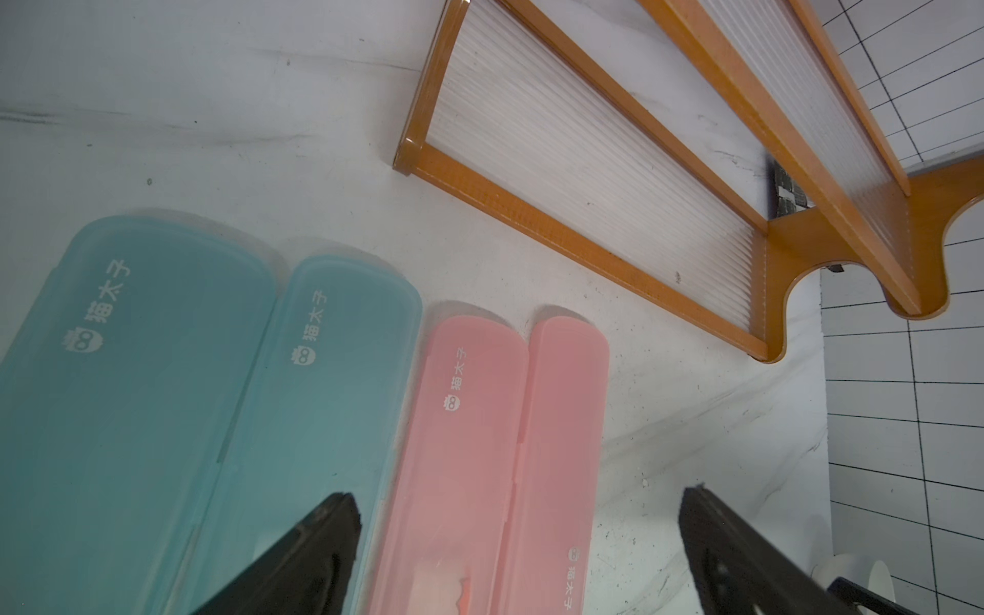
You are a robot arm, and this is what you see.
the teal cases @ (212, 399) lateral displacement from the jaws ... Left 13 cm
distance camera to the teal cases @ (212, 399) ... 16 cm
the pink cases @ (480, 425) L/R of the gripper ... Left
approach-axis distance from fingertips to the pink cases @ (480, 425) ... 11 cm
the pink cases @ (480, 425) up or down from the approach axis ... Down
